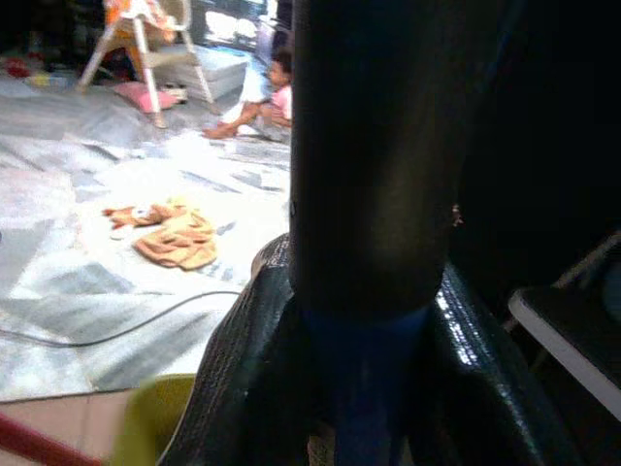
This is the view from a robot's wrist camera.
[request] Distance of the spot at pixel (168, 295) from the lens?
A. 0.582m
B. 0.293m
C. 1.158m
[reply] C.
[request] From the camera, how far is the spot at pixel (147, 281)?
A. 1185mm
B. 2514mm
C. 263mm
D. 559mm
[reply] A.
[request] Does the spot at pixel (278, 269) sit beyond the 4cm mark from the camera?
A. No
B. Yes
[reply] B.
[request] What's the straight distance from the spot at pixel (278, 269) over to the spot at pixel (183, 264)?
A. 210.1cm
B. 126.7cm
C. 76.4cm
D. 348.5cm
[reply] B.
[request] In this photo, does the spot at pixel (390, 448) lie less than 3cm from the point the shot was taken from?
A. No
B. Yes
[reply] A.
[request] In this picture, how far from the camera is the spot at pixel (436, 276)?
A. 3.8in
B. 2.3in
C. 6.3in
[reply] B.
